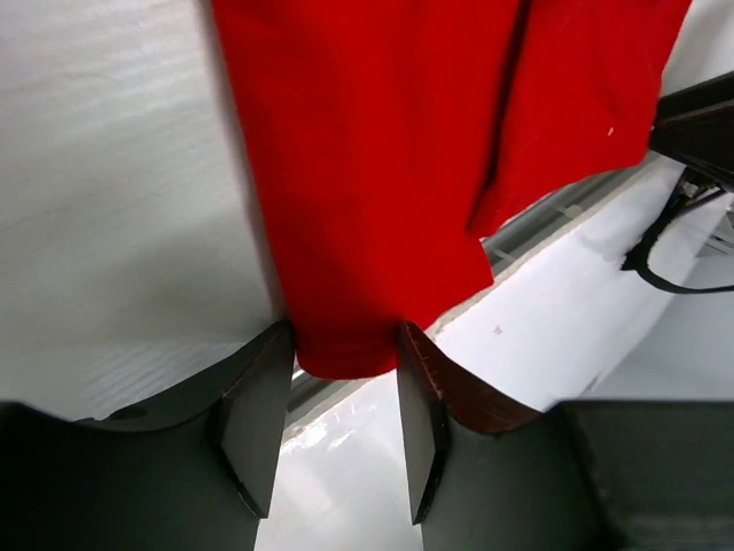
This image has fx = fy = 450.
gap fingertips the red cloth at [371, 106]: 7 centimeters
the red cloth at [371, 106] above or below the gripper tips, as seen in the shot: above
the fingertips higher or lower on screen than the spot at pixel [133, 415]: higher
